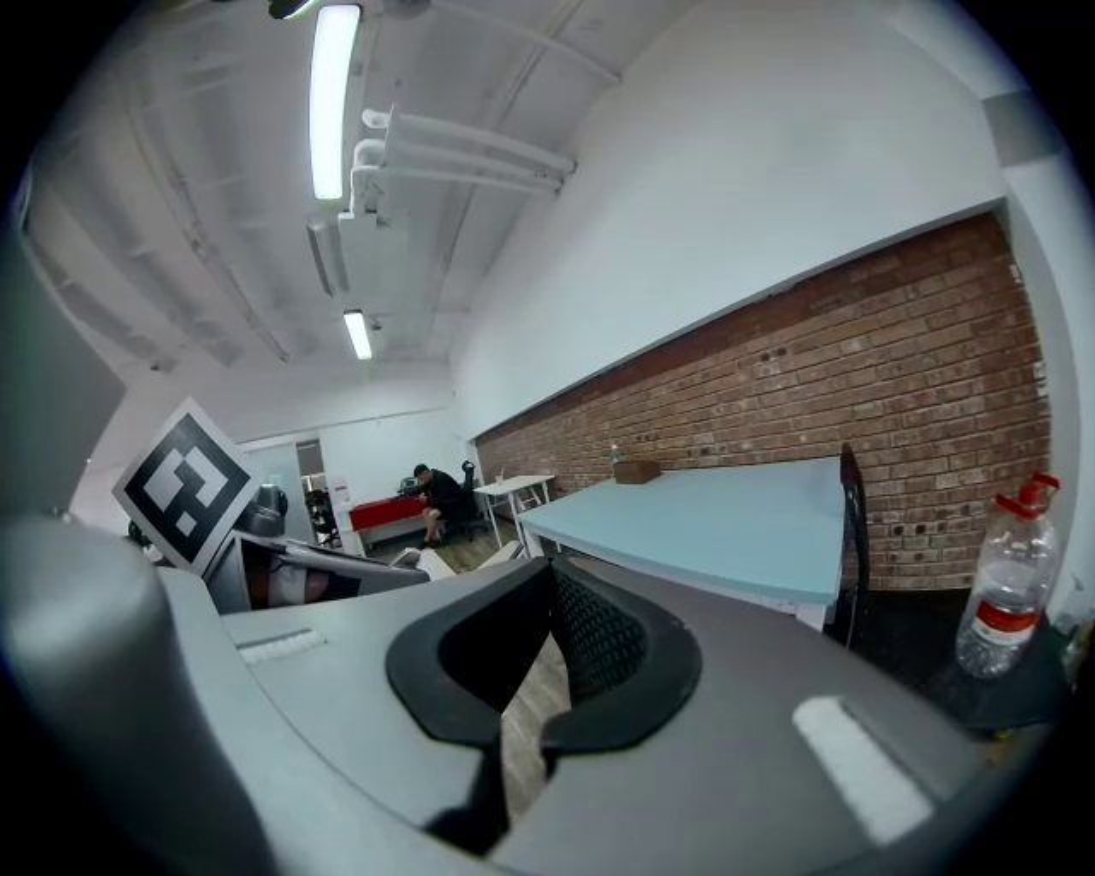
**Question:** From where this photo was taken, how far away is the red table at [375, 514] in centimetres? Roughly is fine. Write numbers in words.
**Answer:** Three hundred twenty-two centimetres.

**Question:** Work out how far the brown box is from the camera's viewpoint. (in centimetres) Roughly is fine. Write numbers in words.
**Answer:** One hundred thirty-one centimetres.

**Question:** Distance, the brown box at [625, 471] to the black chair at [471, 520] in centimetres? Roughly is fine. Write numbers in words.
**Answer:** Two hundred ninety-one centimetres.

